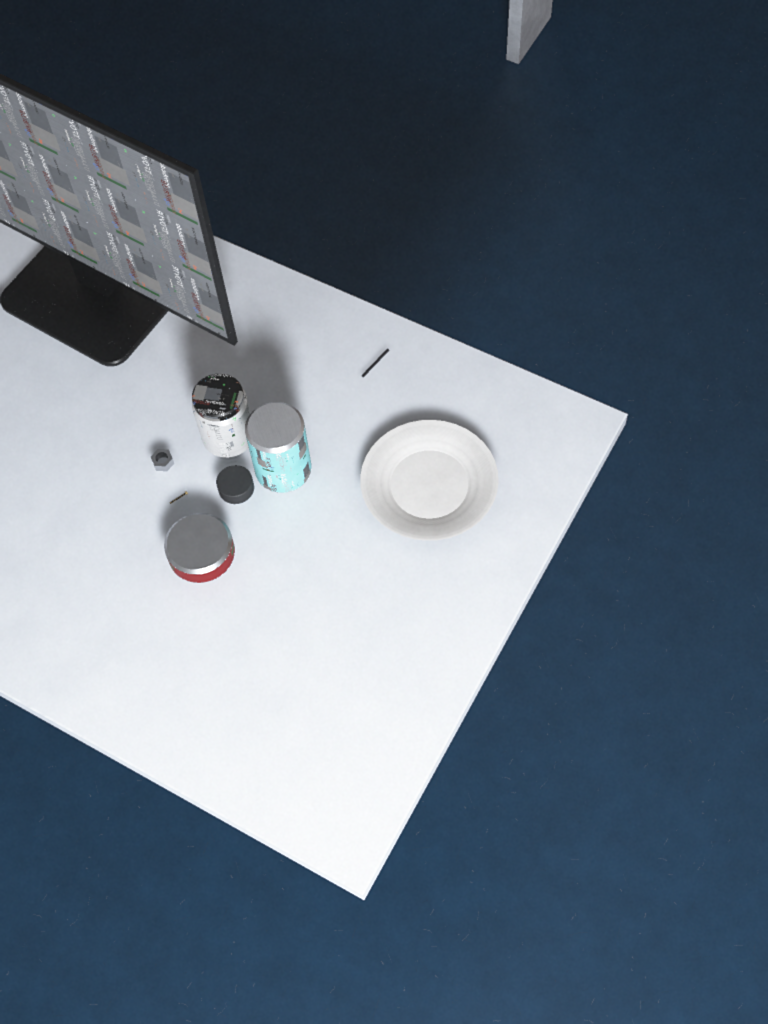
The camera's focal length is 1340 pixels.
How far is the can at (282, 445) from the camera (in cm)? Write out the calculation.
Real size ≈ 7.2 cm
Edges: (250, 454), (306, 440)
Size in pixels = √((306 - 250)² + (454 - 440)²) = 58 px
Depth = focal length · real size / size in pixels = 1340 · 7.2 / 58 = 166.3 cm
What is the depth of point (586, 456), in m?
1.746
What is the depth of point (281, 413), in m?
1.664
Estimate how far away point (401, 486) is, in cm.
173.1
